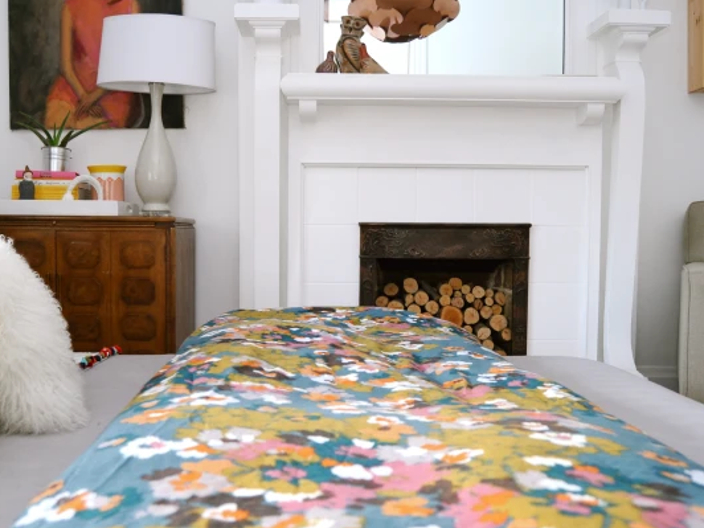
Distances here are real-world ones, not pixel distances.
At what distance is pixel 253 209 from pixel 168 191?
35 centimetres

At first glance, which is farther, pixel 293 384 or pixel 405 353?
pixel 405 353

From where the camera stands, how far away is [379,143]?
336cm

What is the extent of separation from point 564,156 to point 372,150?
79 cm

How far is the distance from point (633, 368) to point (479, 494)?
2836 millimetres

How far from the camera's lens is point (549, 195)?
134 inches

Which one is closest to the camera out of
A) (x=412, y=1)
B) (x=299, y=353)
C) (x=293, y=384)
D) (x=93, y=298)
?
(x=293, y=384)

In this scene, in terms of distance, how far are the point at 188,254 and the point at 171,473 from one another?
2655mm

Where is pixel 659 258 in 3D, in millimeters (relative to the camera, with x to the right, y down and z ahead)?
(1367, -23, 3660)

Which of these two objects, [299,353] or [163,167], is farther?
[163,167]

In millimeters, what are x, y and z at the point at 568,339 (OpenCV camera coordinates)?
(905, 317, 3426)

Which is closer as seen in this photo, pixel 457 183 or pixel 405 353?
pixel 405 353

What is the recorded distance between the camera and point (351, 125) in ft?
11.0

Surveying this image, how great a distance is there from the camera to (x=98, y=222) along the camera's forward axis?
2960 millimetres

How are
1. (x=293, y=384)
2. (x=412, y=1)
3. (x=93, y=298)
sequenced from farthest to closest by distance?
(x=412, y=1)
(x=93, y=298)
(x=293, y=384)

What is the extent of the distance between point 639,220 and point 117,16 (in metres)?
2.35

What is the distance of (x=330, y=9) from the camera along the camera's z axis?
354 cm

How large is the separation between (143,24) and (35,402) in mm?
2192

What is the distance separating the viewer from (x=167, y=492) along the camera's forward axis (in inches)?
26.2

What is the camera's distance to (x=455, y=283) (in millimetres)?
3458

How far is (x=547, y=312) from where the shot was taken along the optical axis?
341 centimetres

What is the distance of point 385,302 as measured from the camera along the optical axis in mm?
3430

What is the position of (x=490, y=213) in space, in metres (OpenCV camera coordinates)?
(0.57, -0.21, 3.38)
